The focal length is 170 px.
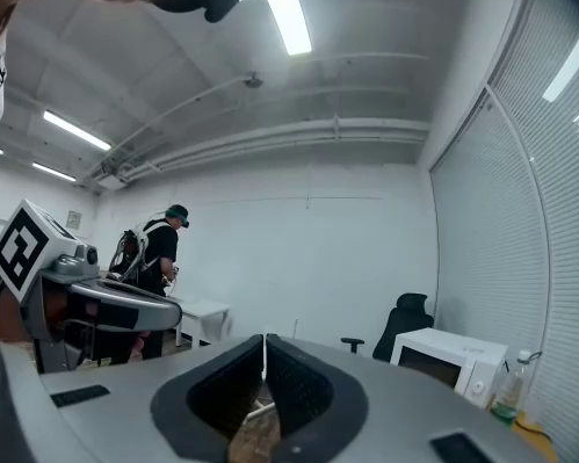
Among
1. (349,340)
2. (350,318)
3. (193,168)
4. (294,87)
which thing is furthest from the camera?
(193,168)

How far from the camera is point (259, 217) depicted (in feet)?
7.279

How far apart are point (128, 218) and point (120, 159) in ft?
4.512

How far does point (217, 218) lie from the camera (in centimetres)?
237.2

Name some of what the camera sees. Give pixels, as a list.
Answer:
- person (159,257)

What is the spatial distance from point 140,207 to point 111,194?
220.1cm

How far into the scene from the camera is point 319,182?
2.162m

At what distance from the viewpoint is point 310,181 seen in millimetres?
2192

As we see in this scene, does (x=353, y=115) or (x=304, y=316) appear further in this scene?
(x=353, y=115)

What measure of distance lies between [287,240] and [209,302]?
48.30 inches

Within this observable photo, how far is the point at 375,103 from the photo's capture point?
1.961m

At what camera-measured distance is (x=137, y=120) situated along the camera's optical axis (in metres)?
2.065

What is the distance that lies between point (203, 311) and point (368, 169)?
2.450m

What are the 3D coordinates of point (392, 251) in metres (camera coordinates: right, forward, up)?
(1.091, 1.737, -0.190)

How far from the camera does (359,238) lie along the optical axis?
1.869 metres

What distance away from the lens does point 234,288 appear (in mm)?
2041

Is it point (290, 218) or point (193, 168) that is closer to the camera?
point (290, 218)

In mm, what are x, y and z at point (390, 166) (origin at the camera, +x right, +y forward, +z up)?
(1246, 2006, 806)
